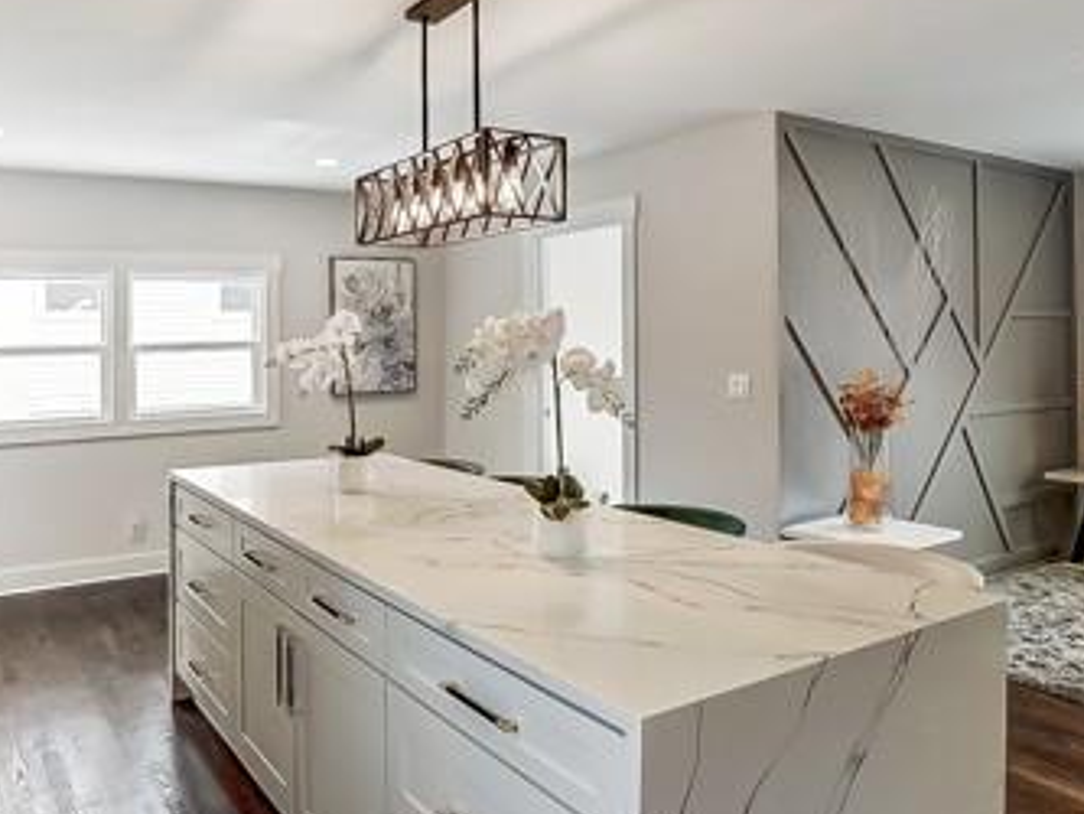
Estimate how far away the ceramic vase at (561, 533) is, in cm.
205.5
